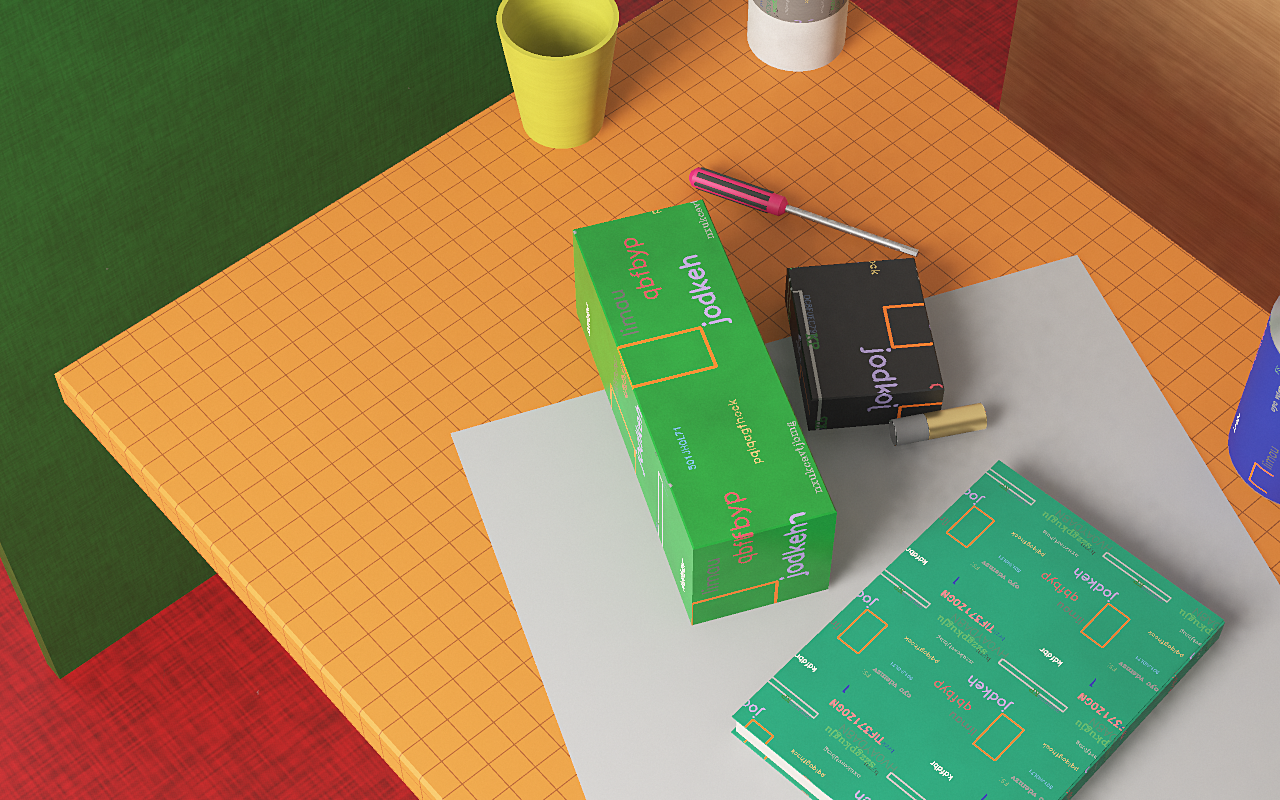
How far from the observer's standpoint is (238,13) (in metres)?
1.49

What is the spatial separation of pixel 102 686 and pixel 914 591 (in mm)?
932

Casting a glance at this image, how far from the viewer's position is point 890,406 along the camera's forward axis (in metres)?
1.18

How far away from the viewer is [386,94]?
164.6 cm

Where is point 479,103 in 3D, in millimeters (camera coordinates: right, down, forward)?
(-124, -230, 1730)

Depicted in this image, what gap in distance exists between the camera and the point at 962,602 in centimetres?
110.5

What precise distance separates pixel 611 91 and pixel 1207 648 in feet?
1.60

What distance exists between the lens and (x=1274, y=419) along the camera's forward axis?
43.81 inches

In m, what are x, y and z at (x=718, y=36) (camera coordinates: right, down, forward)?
(0.048, -0.223, 1.367)

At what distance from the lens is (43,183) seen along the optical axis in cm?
146.2

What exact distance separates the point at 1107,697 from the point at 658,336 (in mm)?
285

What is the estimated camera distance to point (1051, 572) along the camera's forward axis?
1.11m

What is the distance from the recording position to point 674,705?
1.09 meters

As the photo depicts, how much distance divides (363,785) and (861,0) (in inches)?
39.29

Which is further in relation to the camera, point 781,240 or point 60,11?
point 60,11

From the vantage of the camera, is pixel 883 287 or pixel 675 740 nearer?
pixel 675 740

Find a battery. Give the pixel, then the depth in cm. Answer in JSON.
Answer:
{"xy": [937, 424], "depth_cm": 117.4}
